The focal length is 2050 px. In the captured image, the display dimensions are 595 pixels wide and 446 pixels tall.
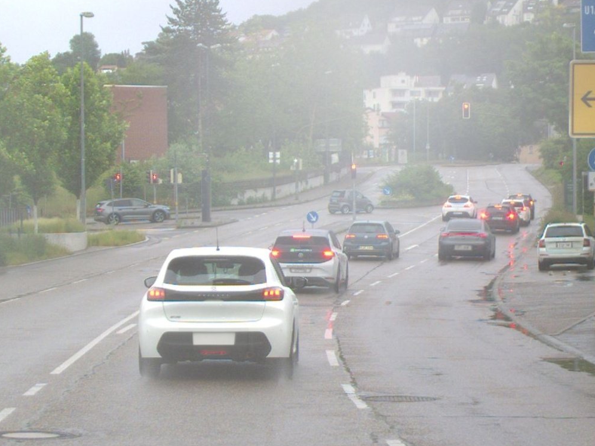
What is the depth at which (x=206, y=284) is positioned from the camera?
2160 centimetres

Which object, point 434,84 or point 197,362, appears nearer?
point 197,362

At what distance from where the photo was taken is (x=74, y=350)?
27.1 metres

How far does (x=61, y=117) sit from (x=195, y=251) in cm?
5365

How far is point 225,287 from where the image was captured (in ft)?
70.5

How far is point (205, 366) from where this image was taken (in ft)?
70.3

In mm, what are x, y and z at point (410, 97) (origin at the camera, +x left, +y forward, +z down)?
(-1779, 32432, -1967)

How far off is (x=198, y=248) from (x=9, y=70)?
48211mm

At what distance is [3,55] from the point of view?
70326 mm

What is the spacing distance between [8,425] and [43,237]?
54.5 m

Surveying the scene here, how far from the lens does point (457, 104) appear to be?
32310 mm

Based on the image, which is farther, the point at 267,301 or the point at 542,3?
the point at 542,3

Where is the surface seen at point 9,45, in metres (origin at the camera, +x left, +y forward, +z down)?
(9.87, 70.22, -6.07)

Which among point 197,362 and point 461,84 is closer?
point 197,362

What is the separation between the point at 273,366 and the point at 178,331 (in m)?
1.15

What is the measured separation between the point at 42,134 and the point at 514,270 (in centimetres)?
3993

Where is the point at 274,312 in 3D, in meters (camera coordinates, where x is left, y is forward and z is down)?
(0.24, 21.43, 0.93)

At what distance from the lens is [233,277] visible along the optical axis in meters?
21.5

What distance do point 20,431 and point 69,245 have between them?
60.1 m

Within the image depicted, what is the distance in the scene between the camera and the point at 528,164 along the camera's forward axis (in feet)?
106

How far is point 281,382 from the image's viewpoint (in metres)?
21.4
